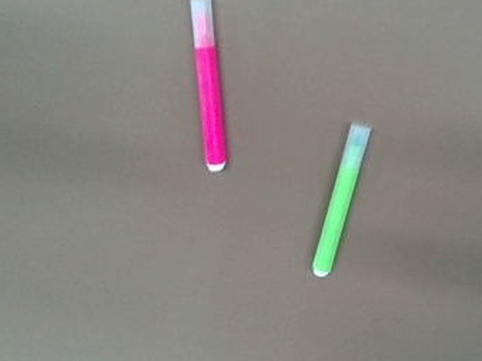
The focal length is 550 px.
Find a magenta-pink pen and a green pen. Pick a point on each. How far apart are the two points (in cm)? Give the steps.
Magenta-pink pen: at (203, 20), depth ≈ 40.9 cm
Green pen: at (358, 136), depth ≈ 42.9 cm
Difference across the image ≈ 14.4 cm
Depth difference = 42.9 − 40.9 = 2.0 cm
Distance = √(difference across the image² + depth difference²) = √(14.4² + 2.0²) = 14.5 cm
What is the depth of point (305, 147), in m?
0.441
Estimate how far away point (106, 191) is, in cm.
46.9
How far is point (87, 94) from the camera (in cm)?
44.4
